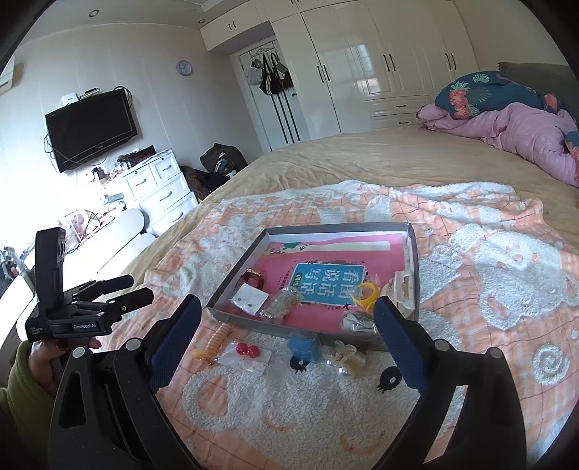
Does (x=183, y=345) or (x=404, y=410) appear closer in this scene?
(x=183, y=345)

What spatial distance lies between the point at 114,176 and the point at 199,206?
93.8 cm

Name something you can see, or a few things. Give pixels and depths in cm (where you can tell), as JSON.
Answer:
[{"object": "blue cube", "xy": [302, 345], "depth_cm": 22.8}, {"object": "clear bead clip", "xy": [346, 358]}]

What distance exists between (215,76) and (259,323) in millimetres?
3234

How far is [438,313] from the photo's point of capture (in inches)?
8.94

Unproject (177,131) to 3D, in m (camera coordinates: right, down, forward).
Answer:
(-1.121, -1.087, 1.883)

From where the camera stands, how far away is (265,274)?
1.338 ft

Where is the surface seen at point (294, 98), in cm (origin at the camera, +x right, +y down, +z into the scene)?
(9.7, -206.0, 280.6)

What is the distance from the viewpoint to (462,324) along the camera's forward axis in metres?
0.193

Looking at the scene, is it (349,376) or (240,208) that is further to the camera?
(240,208)

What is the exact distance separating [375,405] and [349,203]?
1.509 ft

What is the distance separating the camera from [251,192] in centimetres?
87.1

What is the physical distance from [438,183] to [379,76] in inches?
87.27

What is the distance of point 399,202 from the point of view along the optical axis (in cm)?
44.1

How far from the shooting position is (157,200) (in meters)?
1.417

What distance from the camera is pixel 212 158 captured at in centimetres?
224.2

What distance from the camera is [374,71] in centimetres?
182.3
